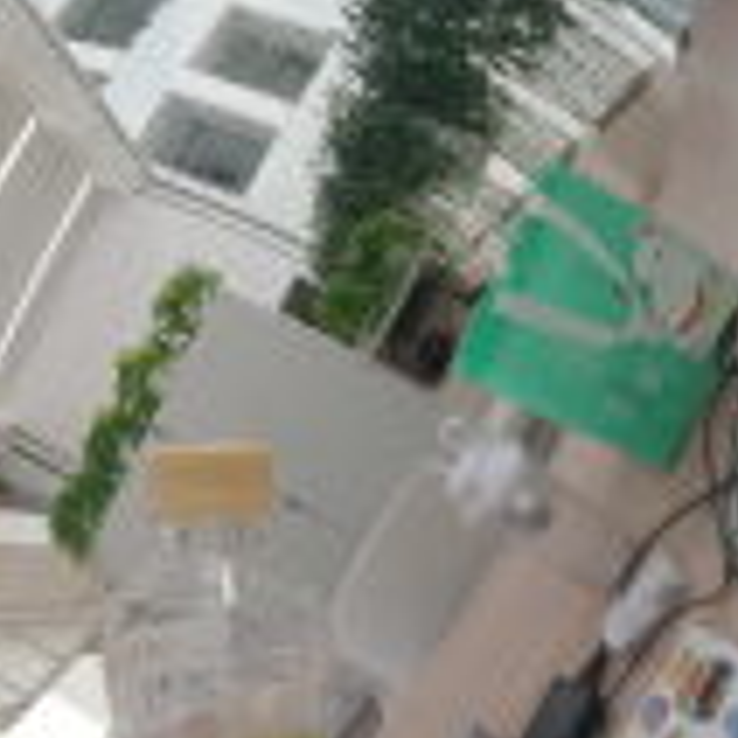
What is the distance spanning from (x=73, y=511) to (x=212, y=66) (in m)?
5.81

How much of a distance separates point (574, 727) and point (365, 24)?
11.723 feet

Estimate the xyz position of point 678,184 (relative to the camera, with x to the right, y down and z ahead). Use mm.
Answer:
(525, -334, 867)

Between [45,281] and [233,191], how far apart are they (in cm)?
298.1

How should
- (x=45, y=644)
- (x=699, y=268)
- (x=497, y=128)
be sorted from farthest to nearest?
(x=45, y=644), (x=497, y=128), (x=699, y=268)

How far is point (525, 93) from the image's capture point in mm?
3186

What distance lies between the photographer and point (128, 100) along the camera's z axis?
265.58 inches

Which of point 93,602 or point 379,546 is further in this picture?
point 93,602

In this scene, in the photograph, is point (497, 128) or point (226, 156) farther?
point (226, 156)

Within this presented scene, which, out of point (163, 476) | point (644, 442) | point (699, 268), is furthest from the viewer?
point (644, 442)

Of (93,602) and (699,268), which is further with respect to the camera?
(93,602)

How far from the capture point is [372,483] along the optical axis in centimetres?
289.4

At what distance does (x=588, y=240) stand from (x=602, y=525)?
27.1 centimetres

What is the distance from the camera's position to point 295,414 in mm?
2899

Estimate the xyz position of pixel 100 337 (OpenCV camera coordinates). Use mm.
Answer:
(-3565, -542, 7751)

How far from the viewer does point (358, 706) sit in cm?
274.2

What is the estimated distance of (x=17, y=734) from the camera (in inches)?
135.41

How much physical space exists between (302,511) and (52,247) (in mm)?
6768

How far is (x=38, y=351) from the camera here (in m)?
7.76

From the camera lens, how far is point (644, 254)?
1.812 ft

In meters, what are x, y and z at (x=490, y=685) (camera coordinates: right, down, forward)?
(0.167, 0.370, 0.666)

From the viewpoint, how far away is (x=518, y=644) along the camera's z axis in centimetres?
67.1

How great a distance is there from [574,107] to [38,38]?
4.91 m
